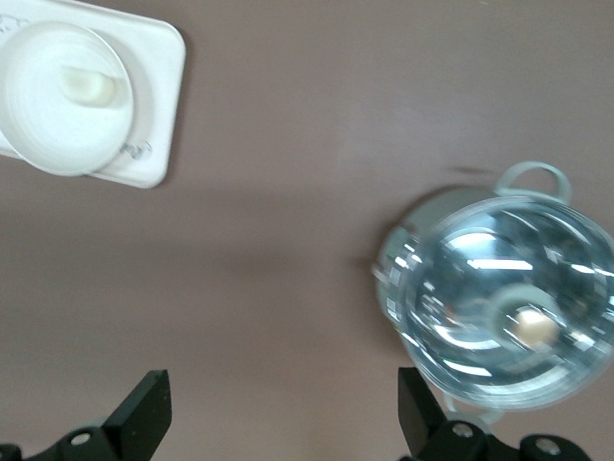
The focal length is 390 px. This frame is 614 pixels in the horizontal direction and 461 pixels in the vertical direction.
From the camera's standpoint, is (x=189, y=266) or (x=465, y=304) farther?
(x=189, y=266)

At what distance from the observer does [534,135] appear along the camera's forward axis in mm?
505

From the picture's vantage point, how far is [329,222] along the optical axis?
545mm

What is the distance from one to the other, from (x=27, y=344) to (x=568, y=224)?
0.78 meters

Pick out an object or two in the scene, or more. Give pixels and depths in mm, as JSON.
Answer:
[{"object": "tray", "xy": [159, 153], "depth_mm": 539}, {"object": "plate", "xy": [33, 113], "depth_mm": 538}, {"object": "bun", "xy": [87, 86], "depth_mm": 501}]

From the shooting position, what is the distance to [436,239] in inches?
16.44

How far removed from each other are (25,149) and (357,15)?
49.2 centimetres

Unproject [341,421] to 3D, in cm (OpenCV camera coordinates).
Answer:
(5.5, 29.9, 59.9)

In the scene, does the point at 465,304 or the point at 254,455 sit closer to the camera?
the point at 465,304

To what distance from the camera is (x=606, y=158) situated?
504 millimetres

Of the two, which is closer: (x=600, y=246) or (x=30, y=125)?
(x=600, y=246)

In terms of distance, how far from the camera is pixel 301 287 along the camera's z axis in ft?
1.85

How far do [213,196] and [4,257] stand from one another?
0.34 metres

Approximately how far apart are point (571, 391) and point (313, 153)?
1.361 feet

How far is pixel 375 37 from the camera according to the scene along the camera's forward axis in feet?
1.64

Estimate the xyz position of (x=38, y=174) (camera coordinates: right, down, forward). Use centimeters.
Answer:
(-39.0, -8.1, 56.0)

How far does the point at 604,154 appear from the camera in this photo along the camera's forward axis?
0.50 meters

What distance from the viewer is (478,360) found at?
486 millimetres
